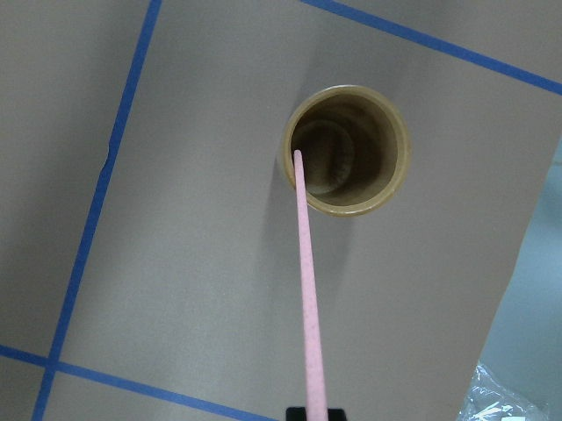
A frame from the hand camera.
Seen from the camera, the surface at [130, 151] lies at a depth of 14.6 inches.
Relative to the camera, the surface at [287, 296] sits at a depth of 15.4 inches.
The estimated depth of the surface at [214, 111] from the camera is 14.6 inches.
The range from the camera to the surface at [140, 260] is 15.0 inches.
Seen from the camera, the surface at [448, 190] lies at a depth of 15.3 inches.
